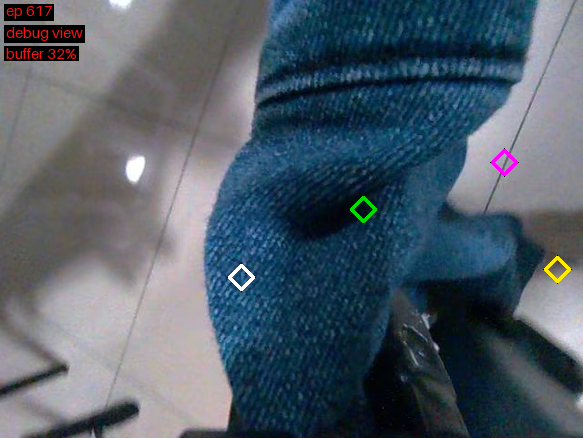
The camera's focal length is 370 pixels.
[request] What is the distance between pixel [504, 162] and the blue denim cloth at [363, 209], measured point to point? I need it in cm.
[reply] 62.5 cm.
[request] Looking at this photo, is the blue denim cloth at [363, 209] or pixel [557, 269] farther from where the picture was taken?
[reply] Pixel [557, 269].
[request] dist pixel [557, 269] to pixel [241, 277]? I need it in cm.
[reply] 64.8 cm.
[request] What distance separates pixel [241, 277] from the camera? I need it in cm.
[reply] 5.5 cm.
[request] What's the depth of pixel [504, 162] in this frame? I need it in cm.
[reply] 57.9 cm.
